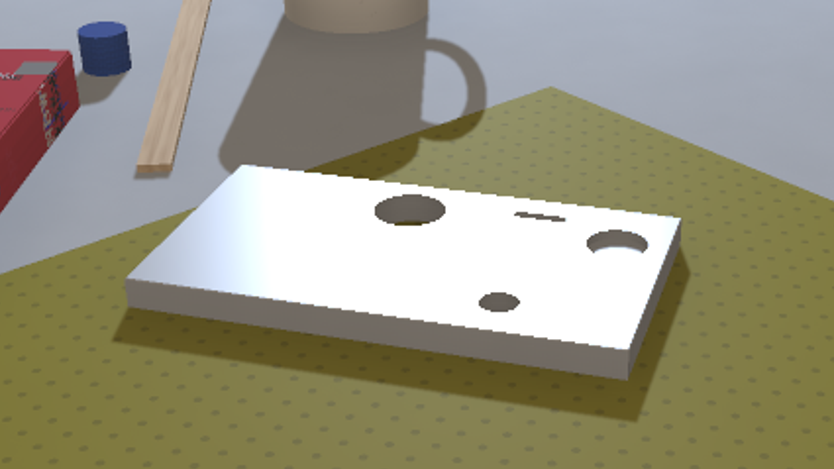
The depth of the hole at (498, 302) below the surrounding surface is 8 millimetres.
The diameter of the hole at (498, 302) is 16 millimetres.
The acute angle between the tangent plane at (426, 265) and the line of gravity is 90°.
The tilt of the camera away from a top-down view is 63°.
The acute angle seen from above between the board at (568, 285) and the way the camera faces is 71°.
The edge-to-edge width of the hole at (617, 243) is 26 millimetres.
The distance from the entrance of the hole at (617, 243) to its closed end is 4 millimetres.
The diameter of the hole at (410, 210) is 31 millimetres.
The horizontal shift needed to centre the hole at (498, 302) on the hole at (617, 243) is 68 millimetres.
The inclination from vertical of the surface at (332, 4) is 0°.
